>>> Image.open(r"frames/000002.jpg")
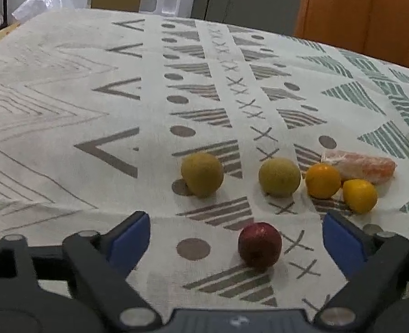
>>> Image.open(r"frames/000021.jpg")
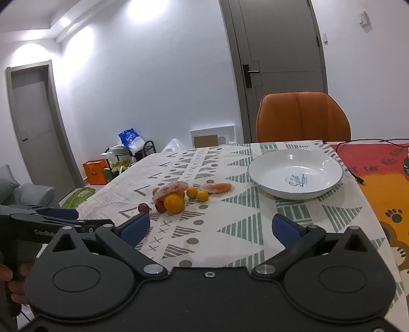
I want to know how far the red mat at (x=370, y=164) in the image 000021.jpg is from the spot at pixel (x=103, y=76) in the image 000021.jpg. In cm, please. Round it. 254
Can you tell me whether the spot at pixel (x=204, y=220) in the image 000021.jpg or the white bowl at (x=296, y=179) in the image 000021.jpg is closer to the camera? spot at pixel (x=204, y=220) in the image 000021.jpg
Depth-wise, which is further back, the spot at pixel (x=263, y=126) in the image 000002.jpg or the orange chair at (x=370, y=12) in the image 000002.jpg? orange chair at (x=370, y=12) in the image 000002.jpg
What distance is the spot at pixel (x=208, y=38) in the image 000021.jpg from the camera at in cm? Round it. 152
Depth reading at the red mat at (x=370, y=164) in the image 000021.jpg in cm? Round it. 39
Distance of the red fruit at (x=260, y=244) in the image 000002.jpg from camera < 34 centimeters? Yes.
